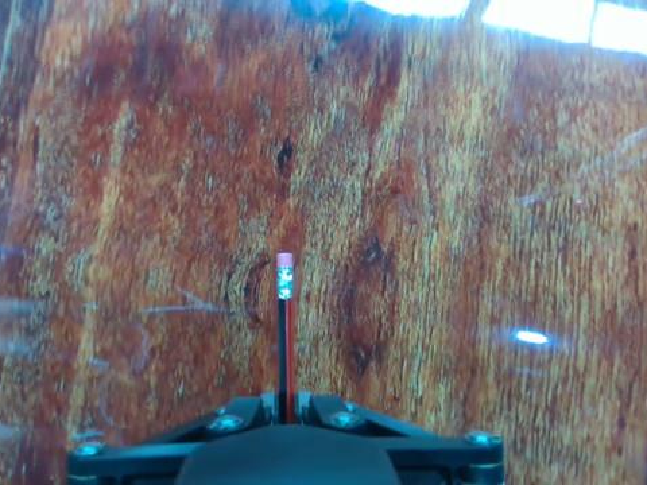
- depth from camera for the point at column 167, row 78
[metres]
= 0.331
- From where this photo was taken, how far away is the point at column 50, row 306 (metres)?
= 0.314
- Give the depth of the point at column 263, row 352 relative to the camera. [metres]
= 0.319
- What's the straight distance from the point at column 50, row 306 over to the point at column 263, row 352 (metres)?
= 0.114
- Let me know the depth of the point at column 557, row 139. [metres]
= 0.340
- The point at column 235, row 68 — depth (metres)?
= 0.334
